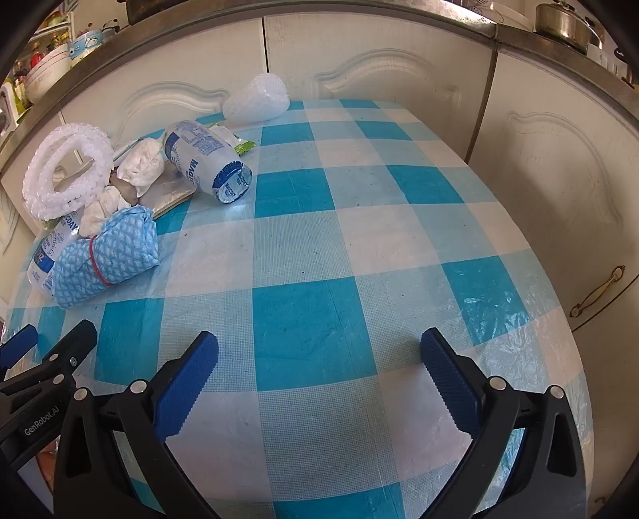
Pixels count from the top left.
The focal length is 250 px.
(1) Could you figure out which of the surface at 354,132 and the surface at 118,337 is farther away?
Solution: surface at 354,132
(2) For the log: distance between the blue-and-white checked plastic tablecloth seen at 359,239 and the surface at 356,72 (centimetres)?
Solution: 32.4
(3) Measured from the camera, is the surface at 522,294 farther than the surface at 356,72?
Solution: No
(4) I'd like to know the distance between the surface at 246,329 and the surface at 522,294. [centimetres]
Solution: 17.0
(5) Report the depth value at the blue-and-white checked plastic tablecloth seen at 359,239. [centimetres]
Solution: 14.7
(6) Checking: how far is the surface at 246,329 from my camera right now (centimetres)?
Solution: 11.2
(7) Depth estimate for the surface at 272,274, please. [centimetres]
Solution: 13.1
